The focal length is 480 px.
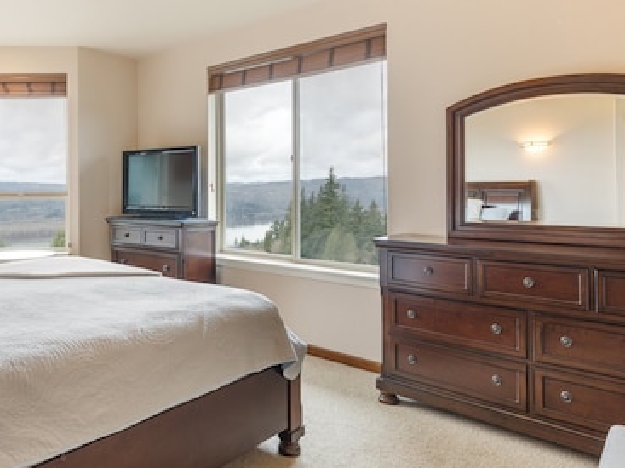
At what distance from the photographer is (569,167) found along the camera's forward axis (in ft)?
8.87

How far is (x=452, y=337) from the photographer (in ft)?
8.83

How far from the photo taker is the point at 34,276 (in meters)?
2.34

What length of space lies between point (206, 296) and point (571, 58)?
2.19 m

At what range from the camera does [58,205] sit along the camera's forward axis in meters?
4.17

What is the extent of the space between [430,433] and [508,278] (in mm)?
849

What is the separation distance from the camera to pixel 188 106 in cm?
420

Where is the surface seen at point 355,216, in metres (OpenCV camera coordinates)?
(0.27, -0.13, 3.55)

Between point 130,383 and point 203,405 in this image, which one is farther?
point 203,405

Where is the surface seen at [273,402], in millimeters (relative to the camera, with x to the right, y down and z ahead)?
(-191, 733, 2194)

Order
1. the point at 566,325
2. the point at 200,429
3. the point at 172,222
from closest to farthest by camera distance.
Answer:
the point at 200,429 < the point at 566,325 < the point at 172,222

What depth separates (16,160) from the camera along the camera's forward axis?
4.03 m

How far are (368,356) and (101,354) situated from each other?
2.20 meters

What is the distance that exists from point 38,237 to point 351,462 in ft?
11.3

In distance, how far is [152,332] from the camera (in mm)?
1688

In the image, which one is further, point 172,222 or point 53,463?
point 172,222

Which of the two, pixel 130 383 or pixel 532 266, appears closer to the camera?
pixel 130 383

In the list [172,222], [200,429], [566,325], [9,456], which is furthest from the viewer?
[172,222]

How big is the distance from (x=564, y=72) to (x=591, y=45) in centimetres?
16

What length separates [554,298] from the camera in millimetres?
2417

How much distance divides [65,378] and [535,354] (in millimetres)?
2058

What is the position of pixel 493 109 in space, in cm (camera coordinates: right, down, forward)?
(97, -70, 284)

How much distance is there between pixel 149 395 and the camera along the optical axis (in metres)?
1.62
